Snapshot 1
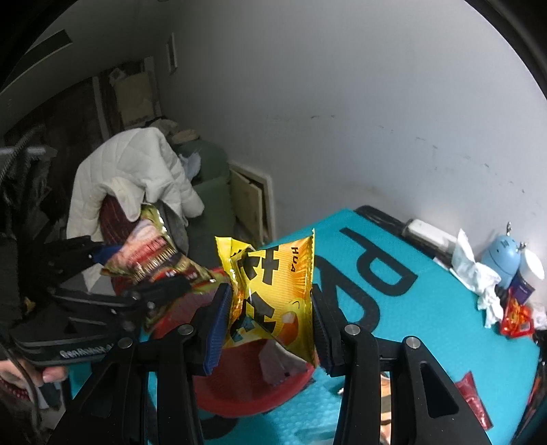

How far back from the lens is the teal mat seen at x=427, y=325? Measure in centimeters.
21.3cm
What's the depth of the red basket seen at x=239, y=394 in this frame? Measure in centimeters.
18.1cm
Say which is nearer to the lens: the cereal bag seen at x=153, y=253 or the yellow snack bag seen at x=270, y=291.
the yellow snack bag
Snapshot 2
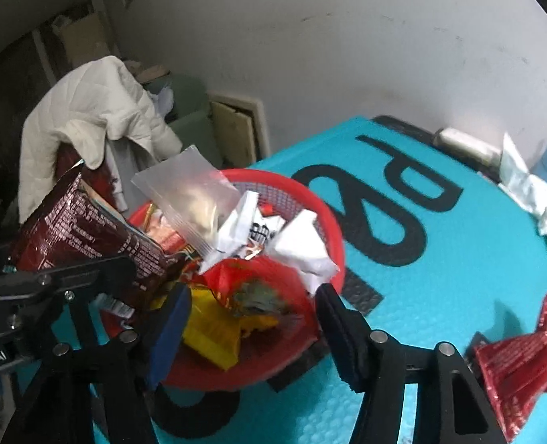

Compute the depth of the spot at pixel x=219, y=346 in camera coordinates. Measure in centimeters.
11.9cm
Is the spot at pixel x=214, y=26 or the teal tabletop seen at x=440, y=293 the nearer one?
the teal tabletop seen at x=440, y=293
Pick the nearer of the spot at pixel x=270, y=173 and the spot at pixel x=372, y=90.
the spot at pixel x=270, y=173
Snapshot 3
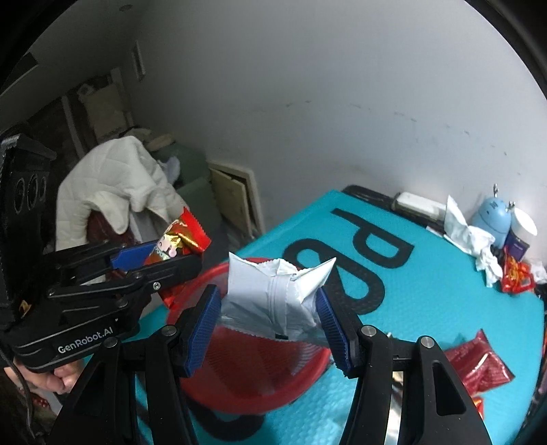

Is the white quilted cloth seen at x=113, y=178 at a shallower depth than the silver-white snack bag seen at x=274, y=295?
no
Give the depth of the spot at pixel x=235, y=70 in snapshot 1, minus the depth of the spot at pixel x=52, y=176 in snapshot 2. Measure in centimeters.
19.4cm
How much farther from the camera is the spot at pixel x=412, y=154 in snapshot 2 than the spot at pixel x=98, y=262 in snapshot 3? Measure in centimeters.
17.9cm
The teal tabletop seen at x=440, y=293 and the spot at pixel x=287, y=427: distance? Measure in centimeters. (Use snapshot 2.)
15.9cm
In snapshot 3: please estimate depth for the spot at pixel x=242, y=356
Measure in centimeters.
21.7cm
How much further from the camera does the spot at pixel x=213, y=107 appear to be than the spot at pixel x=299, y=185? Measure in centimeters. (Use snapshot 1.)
30.2cm
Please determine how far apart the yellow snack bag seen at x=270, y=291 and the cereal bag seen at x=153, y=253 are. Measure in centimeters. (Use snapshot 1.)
9.3cm
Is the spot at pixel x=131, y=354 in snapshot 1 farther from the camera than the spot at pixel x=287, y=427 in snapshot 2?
no
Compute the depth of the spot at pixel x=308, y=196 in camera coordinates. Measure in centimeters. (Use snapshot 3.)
66.7cm
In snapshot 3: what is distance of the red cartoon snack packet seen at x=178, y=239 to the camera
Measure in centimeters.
13.5cm
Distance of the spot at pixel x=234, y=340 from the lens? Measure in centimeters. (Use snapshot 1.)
10.8cm
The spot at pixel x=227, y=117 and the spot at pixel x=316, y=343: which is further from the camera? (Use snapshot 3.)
the spot at pixel x=227, y=117
